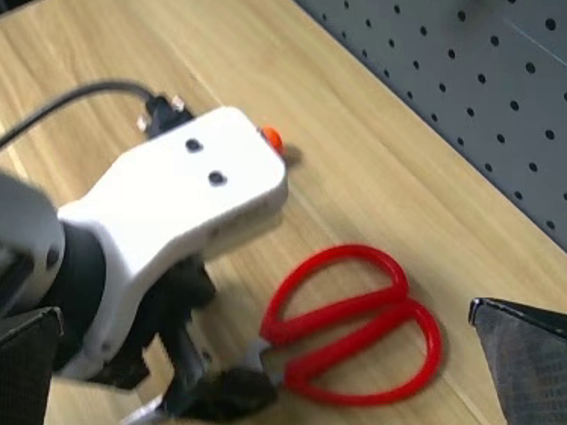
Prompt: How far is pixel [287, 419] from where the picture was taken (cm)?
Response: Roughly 28.5 centimeters from the viewpoint.

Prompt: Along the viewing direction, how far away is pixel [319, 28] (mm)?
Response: Around 453 millimeters.

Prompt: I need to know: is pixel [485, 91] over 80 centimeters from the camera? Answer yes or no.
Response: No.

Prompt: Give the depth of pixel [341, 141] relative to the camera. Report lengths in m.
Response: About 0.388 meters.

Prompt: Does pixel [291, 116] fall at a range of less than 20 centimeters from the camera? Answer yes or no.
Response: No.

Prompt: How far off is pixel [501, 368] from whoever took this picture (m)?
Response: It's roughly 0.102 meters from the lens.

